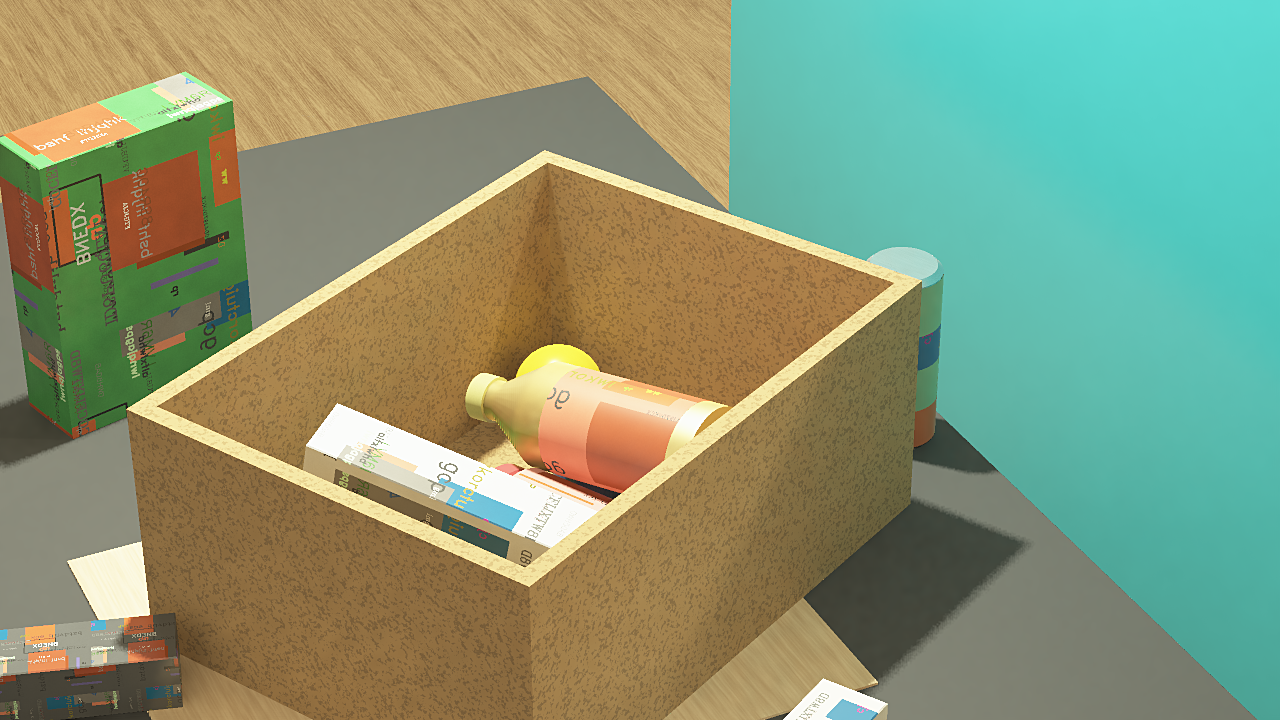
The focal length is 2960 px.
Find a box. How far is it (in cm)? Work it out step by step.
Pixel: (124, 247)
Edges: (12, 271), (244, 239)
Size in the image = √((244 - 12)² + (271 - 239)²) = 234 px
Actual size ≈ 16.1 cm
Distance = focal length × actual size / size in the image = 2960 × 16.1 / 234 = 203.7 cm
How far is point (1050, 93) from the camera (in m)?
2.08
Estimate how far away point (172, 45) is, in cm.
410.6
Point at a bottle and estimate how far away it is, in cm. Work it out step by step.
Pixel: (590, 421)
Edges: (578, 480), (606, 374)
Size in the image = √((606 - 578)² + (480 - 374)²) = 110 px
Actual size ≈ 6.7 cm
Distance = focal length × actual size / size in the image = 2960 × 6.7 / 110 = 180.3 cm
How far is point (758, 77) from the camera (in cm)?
251.5
